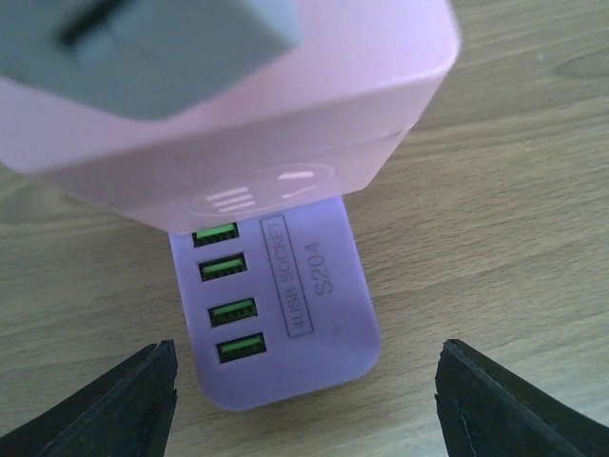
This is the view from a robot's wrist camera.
Prompt: What depth does the camera see the spot at pixel [289, 407] at? Use a full sentence.
Response: The z-distance from the camera to the spot at pixel [289, 407] is 12.2 centimeters.

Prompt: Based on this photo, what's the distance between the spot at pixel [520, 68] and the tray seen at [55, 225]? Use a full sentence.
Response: I can't spot any tray.

Prompt: Given 30 centimeters, is the spot at pixel [489, 119] nearer the camera than that? (yes/no)
Response: yes

Prompt: Any purple socket strip in view? (yes/no)
Response: yes

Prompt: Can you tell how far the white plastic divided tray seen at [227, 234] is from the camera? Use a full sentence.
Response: I can't answer that: there isn't a white plastic divided tray in the photo.

